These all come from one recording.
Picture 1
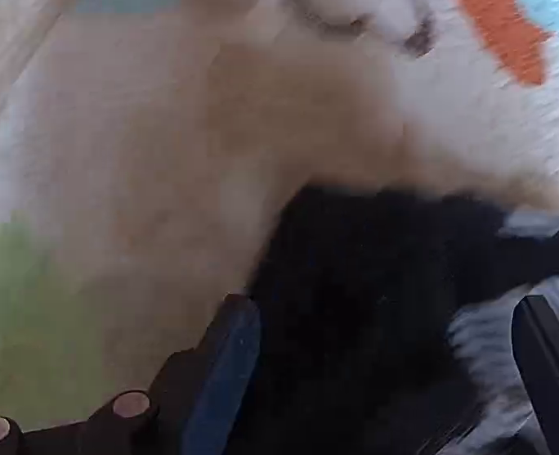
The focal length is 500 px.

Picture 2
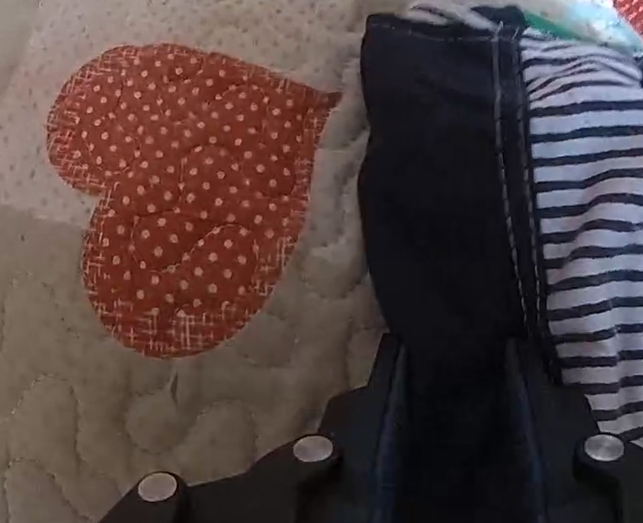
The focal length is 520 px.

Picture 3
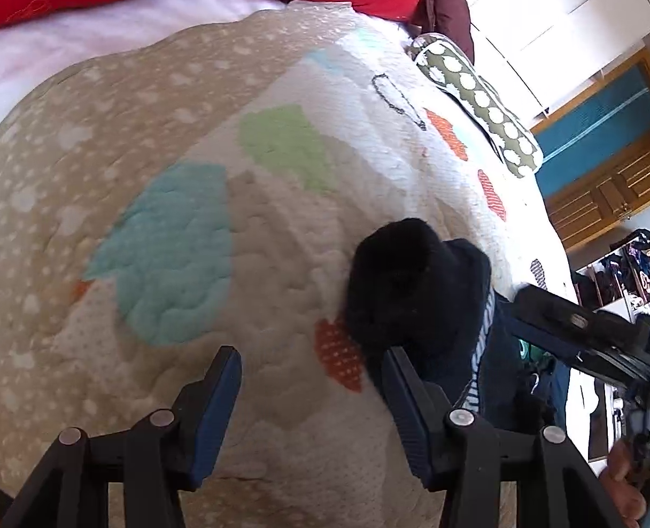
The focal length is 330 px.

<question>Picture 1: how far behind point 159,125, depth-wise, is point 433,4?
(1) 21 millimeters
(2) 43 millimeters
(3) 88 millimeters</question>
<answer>3</answer>
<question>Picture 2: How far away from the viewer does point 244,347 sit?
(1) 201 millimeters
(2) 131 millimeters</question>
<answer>2</answer>
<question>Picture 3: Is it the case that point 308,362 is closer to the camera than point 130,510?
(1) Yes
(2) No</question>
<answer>2</answer>
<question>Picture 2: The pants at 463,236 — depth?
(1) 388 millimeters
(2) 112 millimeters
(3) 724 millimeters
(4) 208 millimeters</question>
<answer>2</answer>
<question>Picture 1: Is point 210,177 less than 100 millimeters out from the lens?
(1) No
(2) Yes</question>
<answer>1</answer>
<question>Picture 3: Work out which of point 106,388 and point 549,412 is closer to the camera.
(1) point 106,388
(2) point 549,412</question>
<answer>1</answer>
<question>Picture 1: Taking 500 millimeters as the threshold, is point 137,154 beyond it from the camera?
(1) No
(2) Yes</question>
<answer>1</answer>
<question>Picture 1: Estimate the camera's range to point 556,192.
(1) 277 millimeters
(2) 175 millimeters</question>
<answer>1</answer>
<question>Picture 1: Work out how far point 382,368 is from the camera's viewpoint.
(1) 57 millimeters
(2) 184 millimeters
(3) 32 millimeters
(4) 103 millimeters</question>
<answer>2</answer>
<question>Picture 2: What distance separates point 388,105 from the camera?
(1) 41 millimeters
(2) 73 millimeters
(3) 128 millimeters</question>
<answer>3</answer>
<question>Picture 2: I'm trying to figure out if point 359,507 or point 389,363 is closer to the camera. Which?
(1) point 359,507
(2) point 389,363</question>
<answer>1</answer>
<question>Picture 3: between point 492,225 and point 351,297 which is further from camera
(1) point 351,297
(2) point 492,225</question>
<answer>2</answer>
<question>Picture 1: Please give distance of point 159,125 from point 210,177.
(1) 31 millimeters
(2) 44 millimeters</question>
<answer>1</answer>
